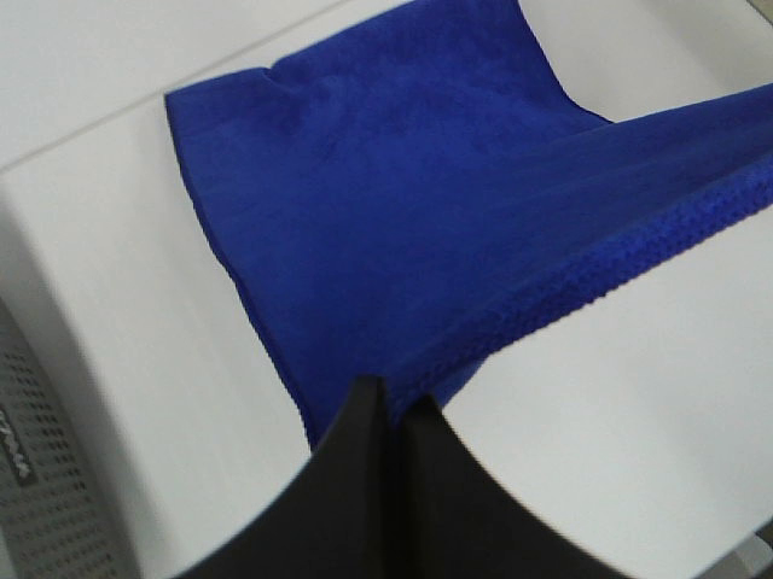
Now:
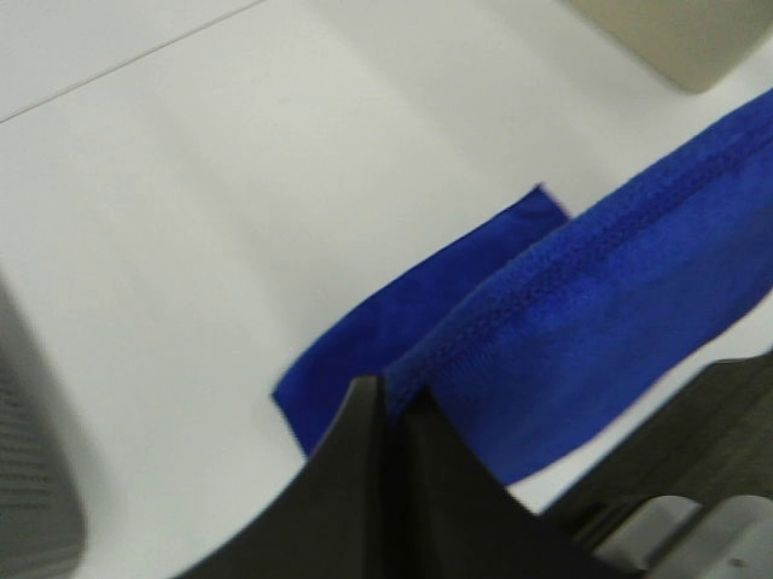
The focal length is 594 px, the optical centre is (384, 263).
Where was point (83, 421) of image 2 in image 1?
[167, 501]
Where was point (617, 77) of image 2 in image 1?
out of view
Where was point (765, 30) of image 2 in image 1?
out of view
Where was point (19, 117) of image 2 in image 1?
[84, 136]
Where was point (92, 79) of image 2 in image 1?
[163, 89]
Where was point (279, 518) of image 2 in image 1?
on the gripper
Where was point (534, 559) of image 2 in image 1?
on the gripper
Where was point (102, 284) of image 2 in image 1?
[182, 340]
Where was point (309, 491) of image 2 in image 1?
on the gripper
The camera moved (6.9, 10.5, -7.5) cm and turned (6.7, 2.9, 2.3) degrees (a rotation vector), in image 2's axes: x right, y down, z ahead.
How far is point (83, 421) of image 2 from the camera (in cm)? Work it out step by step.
Same point in image 1: (167, 501)
Lens distortion: small
With the camera's turn undone = (167, 501) rotated by (-6.7, -2.9, -2.3) degrees = (130, 602)
Parallax in y = 602 − 421 = 181 px
Pixels from centre = 602 − 263 = 339 px
Depth = (focal length × move down − pixels from centre × move ahead) ÷ parallax = (594 × 10.5 − 339 × (-7.5)) ÷ 181 = (6237 − (-2542.5)) ÷ 181 = 8779.5 ÷ 181 = 48.5 cm
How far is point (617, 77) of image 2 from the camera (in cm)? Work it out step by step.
Same point in image 1: out of view, so can't triangulate
Depth ≈ 64.8 cm
